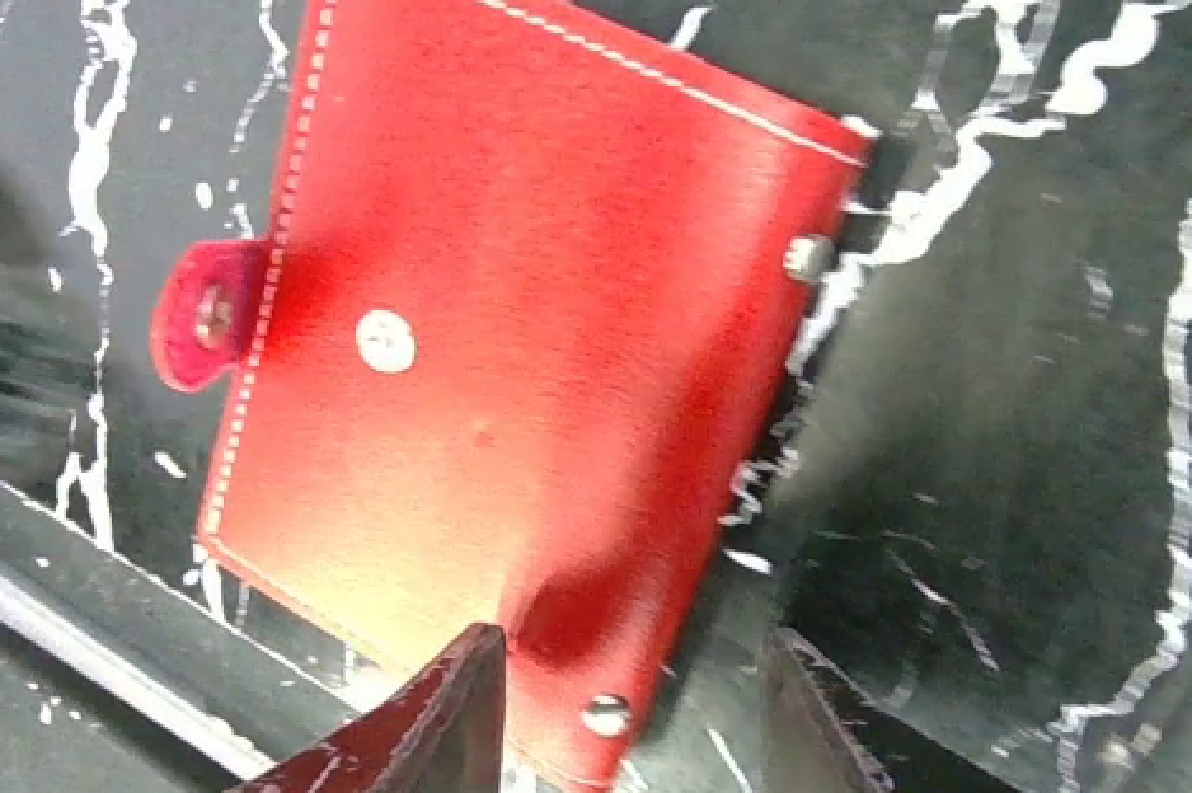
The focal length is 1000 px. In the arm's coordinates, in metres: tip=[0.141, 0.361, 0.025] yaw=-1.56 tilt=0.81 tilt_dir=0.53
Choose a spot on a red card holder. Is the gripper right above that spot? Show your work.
Red card holder: pixel (509, 326)
Going straight down, the gripper lands at: (633, 658)
Offset right in the picture ≈ -0.014 m
Offset up in the picture ≈ 0.048 m
Picture right, in the arm's axes = (cos(yaw), sin(yaw)) = (cos(-1.56), sin(-1.56)) = (0.011, -1.000)
Picture up, in the arm's axes = (-sin(yaw), cos(yaw)) = (1.000, 0.011)
Move = offset right · picture right + offset up · picture up = -0.014 · (0.011, -1.000) + 0.048 · (1.000, 0.011) = (0.048, 0.015) m
Goal = tip + move = (0.141, 0.361) + (0.048, 0.015) = (0.189, 0.376) m
Length of the move = √(0.048² + 0.015²) = 0.050 m
Lined up (within 0.02 m)? 0.050 ≥ 0.02, so no
